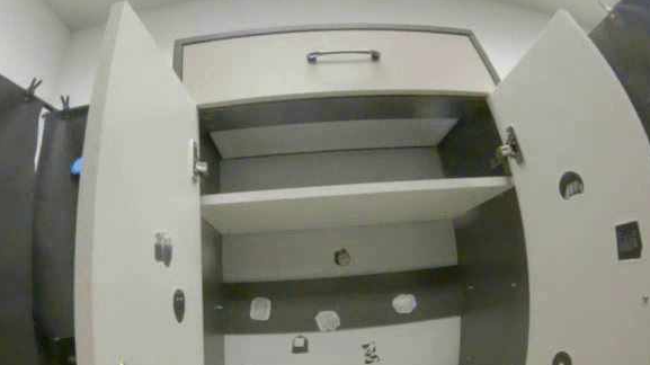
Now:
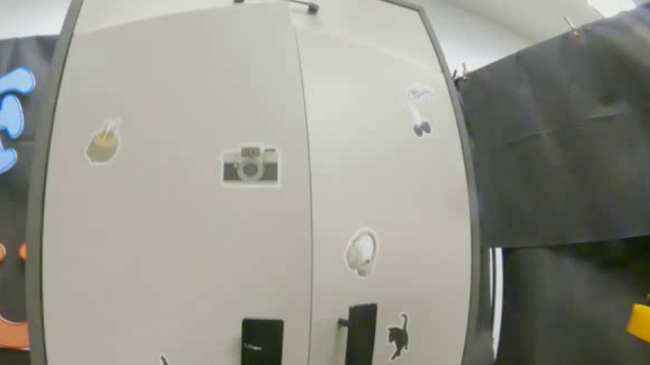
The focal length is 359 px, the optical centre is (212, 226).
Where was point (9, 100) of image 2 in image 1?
hidden
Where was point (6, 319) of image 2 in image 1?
hidden
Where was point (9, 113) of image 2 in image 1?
hidden
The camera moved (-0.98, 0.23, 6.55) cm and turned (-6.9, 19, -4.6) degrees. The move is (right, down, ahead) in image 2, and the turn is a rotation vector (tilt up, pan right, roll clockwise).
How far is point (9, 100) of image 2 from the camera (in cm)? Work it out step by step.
In image 1: hidden, so can't triangulate
Depth by eye ≈ 79.8 cm
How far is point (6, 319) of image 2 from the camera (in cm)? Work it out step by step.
In image 1: hidden, so can't triangulate
Depth by eye ≈ 79.4 cm
